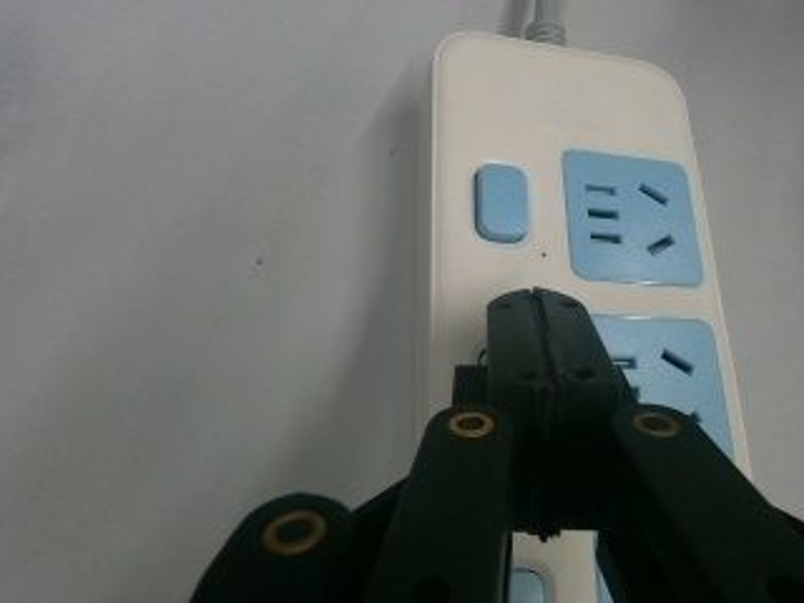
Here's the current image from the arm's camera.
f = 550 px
Ignore everything else; how wide is the small blue switch button? No need to be exact.
Answer: 0.01 meters
At what distance from the camera does the small blue switch button appear? No need to be exact.
Answer: 0.12 meters
